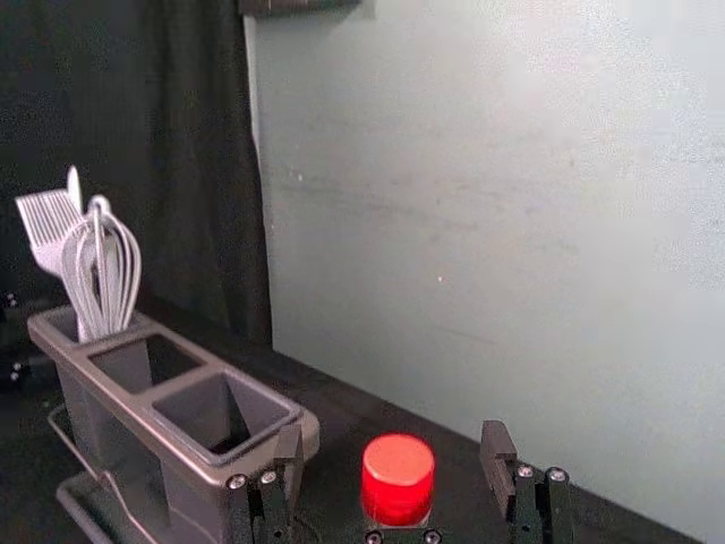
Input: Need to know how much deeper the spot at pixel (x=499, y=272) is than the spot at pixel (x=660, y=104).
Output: approx. 7.2 inches
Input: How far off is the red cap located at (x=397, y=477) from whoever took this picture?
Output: approx. 6.8 inches
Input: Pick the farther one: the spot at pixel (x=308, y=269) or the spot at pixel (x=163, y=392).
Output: the spot at pixel (x=308, y=269)
